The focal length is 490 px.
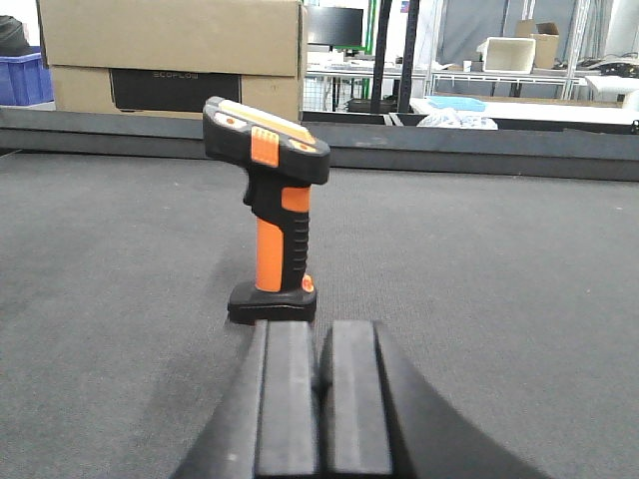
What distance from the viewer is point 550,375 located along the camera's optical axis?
377 mm

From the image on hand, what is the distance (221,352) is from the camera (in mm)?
387

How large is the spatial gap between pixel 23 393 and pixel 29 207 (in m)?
0.442

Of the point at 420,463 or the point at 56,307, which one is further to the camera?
the point at 56,307

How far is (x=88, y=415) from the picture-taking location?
0.319 metres

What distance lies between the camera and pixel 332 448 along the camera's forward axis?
7.6cm

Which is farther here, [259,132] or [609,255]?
[609,255]

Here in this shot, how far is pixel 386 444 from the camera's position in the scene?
77 mm

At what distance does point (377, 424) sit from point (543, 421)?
0.991ft

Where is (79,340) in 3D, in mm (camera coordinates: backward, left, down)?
(-397, 190, 95)

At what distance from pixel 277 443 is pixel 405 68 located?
220.9 cm

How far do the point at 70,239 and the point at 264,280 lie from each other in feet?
0.976

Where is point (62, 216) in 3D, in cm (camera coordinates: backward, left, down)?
(-67.0, 34.4, -0.8)

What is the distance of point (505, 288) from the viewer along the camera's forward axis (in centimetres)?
51.0

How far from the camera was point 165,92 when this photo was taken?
0.991 metres

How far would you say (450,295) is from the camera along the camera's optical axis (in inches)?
19.30

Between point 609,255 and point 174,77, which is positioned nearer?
point 609,255

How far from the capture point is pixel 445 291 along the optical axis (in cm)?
49.9

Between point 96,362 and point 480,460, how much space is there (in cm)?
36.4

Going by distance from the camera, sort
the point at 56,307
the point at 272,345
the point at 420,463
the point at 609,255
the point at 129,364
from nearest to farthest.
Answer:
the point at 420,463 < the point at 272,345 < the point at 129,364 < the point at 56,307 < the point at 609,255

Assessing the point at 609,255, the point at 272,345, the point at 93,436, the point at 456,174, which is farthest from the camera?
the point at 456,174

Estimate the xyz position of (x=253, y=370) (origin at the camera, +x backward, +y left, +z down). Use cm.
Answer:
(-9.3, 1.2, 2.8)

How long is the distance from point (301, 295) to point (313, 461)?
0.360 meters
